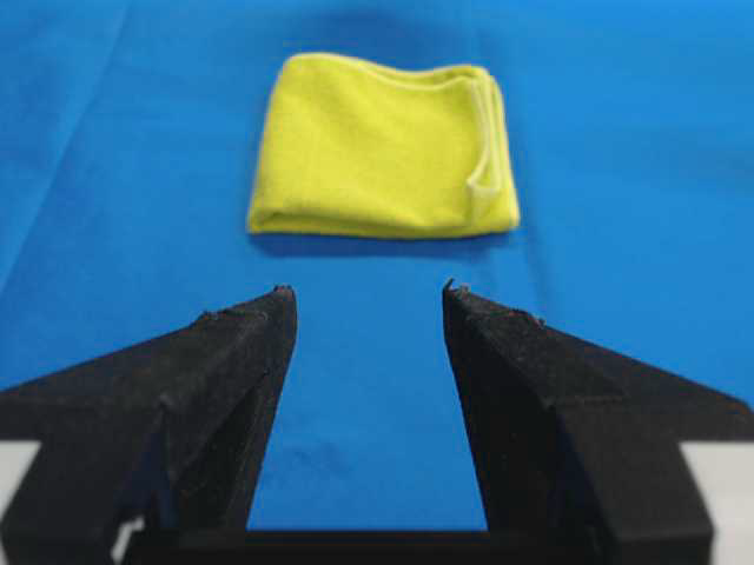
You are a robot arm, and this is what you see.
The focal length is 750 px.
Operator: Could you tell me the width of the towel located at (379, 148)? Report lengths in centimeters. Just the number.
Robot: 14.5
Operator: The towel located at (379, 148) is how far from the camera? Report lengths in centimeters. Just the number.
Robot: 44.2
